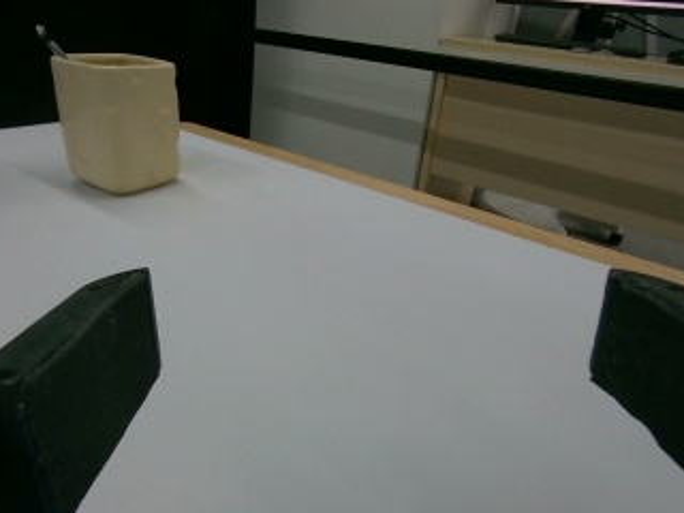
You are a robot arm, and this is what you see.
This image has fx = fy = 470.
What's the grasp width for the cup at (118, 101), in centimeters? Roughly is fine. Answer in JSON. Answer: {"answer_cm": 10}
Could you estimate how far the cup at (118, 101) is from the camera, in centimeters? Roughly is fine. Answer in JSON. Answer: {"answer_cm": 37}
